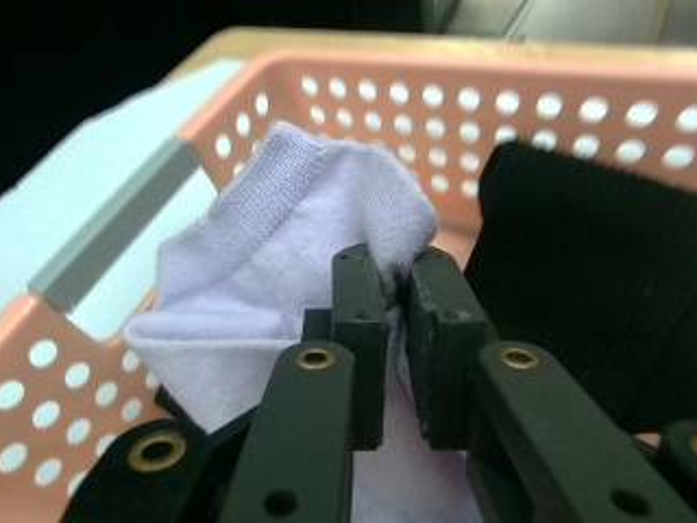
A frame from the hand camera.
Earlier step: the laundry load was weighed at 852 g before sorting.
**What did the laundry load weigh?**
The laundry load weighed 852 g.

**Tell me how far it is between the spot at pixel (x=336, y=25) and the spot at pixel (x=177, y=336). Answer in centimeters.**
137.2 centimeters

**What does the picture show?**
A robot gripper is at a pale lavender sock in a basket, with a black ribbed fabric item beside it.

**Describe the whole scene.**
A dark two-fingered gripper reaches into a salmon-coloured plastic basket with round holes and a grey handle. Its fingers are at a pale lavender sock, and a black ribbed fabric item lies to the right. A pale surface is visible outside the basket on the left, and the background beyond it is dark.

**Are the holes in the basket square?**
No, they're round.

